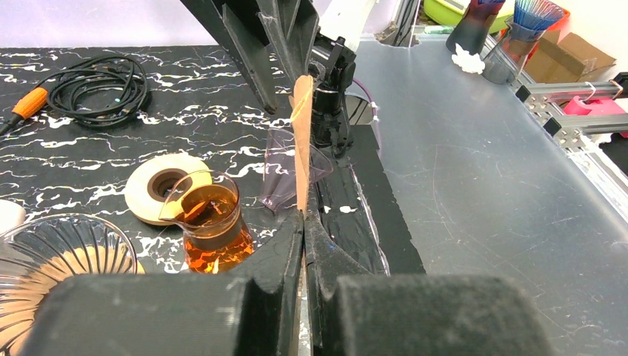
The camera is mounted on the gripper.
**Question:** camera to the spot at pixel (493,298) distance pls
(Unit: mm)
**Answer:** 33 millimetres

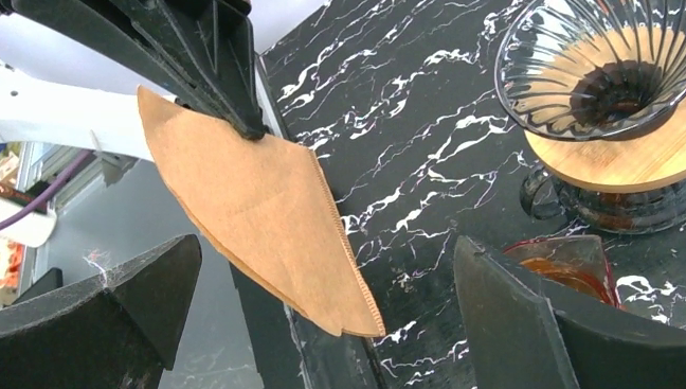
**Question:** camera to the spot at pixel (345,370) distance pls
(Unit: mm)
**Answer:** 422 millimetres

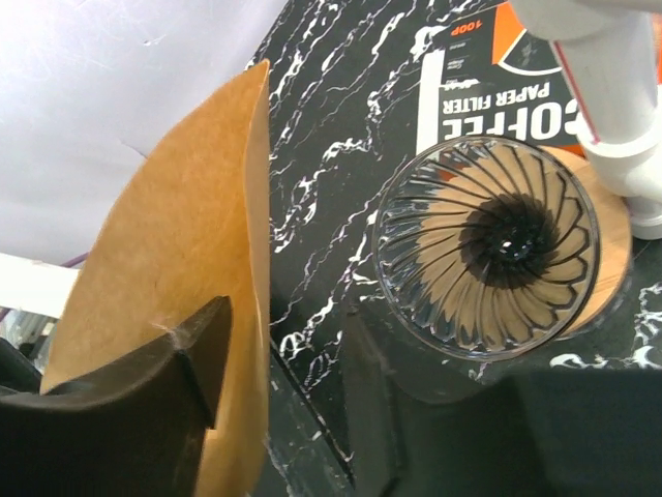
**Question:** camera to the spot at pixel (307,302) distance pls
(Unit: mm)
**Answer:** 494 millimetres

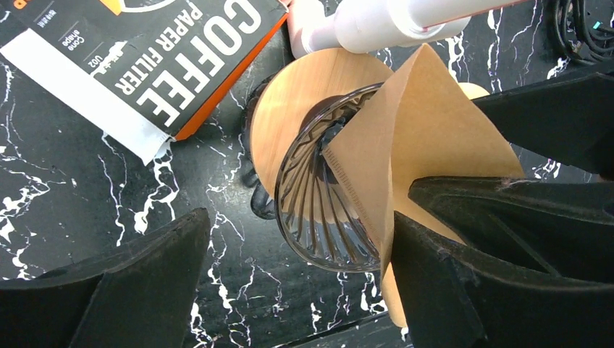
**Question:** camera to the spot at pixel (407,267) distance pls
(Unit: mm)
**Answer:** 119 millimetres

